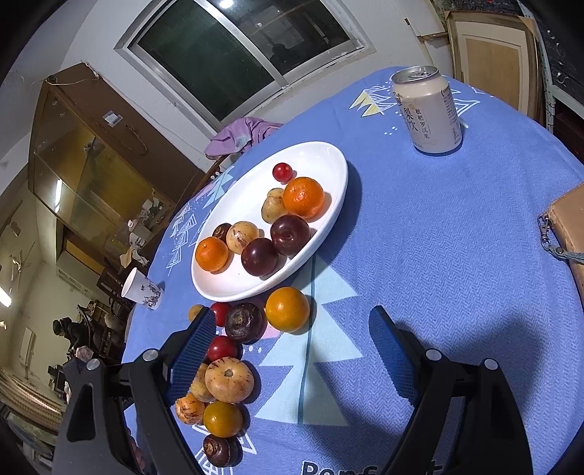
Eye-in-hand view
Q: Tell me how far into the scene the white dish seen at <321, 161> sits, measured from the camera.
1: 13 centimeters 2: 29 centimeters 3: 19 centimeters
A: 2
Q: Is the loose fruit seen at <288, 309> nearer than 9 centimeters to the camera or not?
1: No 2: Yes
A: 1
Q: Say the depth of point <369, 383>.
1: 8 centimeters 2: 13 centimeters 3: 5 centimeters
A: 2
Q: Range to point <267, 88>?
1: 115 centimeters 2: 56 centimeters
A: 1
Q: Could you figure out which of point <201, 99> and point <458, 228> is farther away?
1: point <458, 228> 2: point <201, 99>
A: 2
Q: So how far away from us is point <364, 242> in this picture?
1: 20 centimeters 2: 35 centimeters
A: 1
Q: how far apart the loose fruit seen at <288, 309> and point <258, 83>
1: 148 centimeters 2: 593 centimeters 3: 297 centimeters
A: 1
Q: What distance is point <160, 105> from the camera at?
1: 104 centimeters 2: 153 centimeters 3: 328 centimeters 4: 224 centimeters
A: 1
